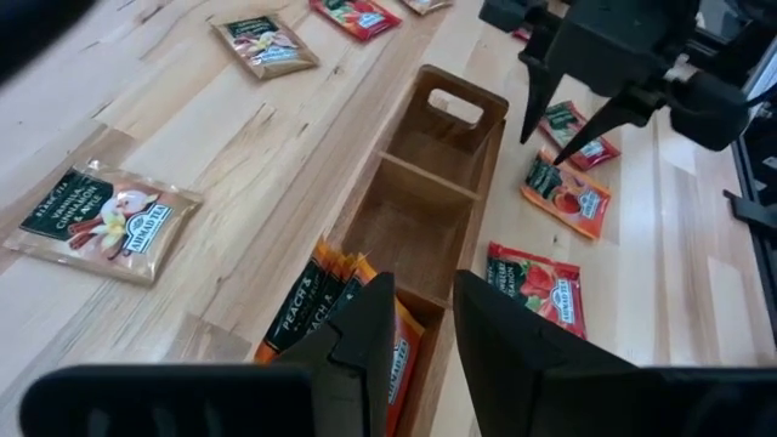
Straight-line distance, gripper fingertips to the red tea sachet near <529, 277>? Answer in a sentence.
Measured from the fingertips, the red tea sachet near <529, 277> is 19.5 cm away.
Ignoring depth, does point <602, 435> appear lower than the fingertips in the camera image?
Yes.
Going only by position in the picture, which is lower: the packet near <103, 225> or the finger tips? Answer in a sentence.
The finger tips are lower in the picture.
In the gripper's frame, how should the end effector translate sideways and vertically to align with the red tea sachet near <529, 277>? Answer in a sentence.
The in-plane displacement from the gripper axis to the red tea sachet near <529, 277> amounts to 8.9 cm right and 7.8 cm down.
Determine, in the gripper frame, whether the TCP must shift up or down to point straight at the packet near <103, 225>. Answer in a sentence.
In the end effector's frame, the vertical direction toward the packet near <103, 225> is down.
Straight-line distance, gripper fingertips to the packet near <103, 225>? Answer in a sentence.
Measured from the fingertips, the packet near <103, 225> is 20.6 cm away.
